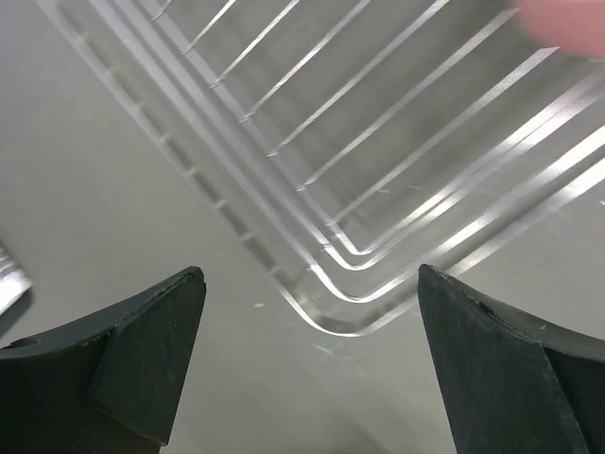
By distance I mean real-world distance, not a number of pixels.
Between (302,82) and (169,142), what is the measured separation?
0.111 m

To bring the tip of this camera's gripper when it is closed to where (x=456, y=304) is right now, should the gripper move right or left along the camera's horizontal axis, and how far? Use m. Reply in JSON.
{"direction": "right", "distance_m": 0.043}

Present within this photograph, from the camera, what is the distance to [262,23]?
25.4 cm

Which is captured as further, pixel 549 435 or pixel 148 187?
pixel 148 187

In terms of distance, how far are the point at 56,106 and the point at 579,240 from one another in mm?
400

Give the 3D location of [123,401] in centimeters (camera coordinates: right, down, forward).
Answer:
(-4.4, 4.2, 8.8)

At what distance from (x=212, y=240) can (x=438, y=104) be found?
19.1 centimetres

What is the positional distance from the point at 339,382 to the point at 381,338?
0.167 feet

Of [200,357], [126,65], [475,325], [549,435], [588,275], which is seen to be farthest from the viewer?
[200,357]

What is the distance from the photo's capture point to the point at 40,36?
0.944 feet

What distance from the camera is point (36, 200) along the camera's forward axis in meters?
0.315

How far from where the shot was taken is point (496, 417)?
3.36 inches

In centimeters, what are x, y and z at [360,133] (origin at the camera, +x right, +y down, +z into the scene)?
(3.7, -6.4, 25.4)

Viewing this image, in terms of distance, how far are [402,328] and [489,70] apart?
184 mm

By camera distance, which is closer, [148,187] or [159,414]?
[159,414]

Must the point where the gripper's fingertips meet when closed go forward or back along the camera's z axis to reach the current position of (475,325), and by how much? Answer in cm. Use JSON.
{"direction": "back", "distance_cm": 5.4}

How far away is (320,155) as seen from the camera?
0.859ft

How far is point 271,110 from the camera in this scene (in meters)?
0.263

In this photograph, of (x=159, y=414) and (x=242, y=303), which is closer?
(x=159, y=414)

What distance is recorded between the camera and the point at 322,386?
0.293 m

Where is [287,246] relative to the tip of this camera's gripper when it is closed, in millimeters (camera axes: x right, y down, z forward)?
(-16, -5, 129)

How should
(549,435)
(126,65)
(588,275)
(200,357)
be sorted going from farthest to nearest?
1. (200,357)
2. (126,65)
3. (588,275)
4. (549,435)

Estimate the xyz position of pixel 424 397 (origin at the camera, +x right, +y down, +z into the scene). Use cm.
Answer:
(8.9, 12.9, 27.8)

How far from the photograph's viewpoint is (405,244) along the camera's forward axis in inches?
10.27

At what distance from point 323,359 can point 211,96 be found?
0.217 meters

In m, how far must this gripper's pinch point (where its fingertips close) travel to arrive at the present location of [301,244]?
0.127

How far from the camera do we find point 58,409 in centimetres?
6.6
